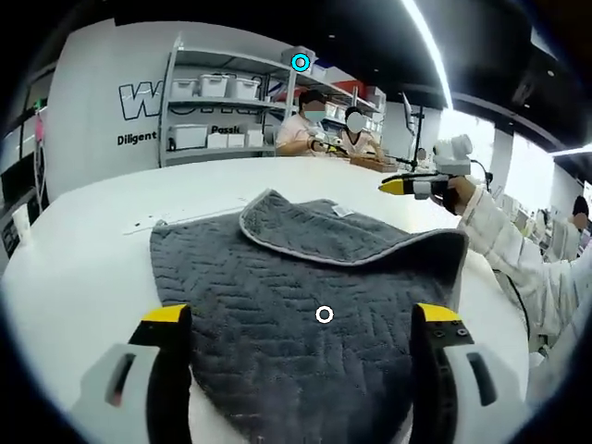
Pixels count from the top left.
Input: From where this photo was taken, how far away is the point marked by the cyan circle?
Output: 2.048 m
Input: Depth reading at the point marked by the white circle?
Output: 0.161 m
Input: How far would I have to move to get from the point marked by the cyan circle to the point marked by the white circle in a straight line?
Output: 2.980 m
